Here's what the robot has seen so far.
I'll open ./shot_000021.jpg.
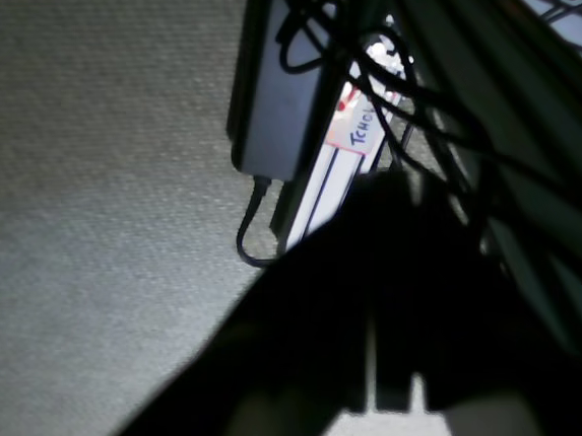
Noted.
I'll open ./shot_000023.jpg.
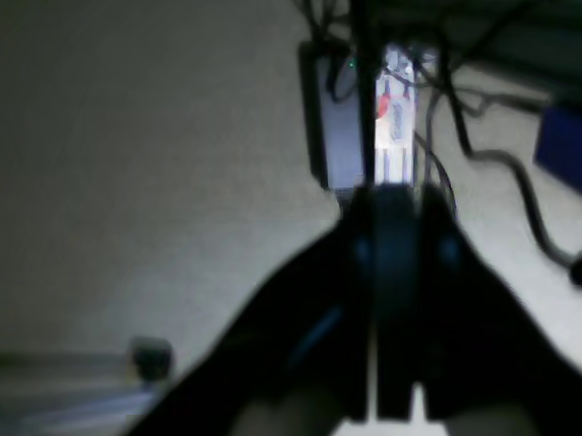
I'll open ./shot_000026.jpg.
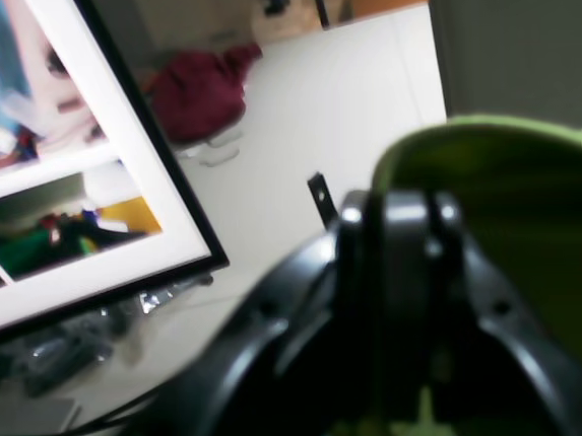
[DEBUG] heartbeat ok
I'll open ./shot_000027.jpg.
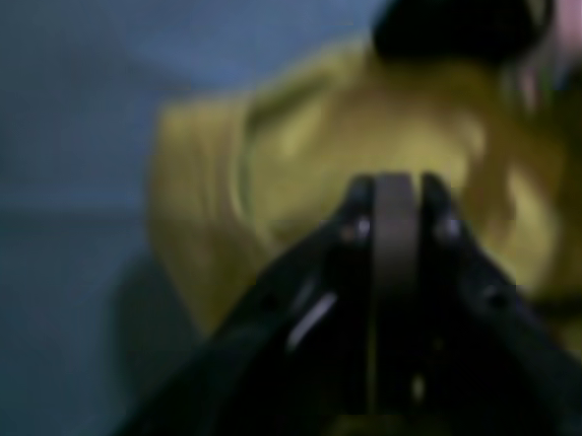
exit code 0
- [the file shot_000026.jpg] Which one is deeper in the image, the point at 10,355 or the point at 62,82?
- the point at 10,355
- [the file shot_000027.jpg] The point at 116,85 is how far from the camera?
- 297 mm
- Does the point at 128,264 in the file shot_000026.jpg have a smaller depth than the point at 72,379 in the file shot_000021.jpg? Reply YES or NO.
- YES
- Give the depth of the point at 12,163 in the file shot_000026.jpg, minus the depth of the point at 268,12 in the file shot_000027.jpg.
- 130 mm
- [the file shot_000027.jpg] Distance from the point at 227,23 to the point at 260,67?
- 30 mm
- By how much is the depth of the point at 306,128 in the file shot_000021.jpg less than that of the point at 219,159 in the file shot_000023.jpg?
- 323 mm
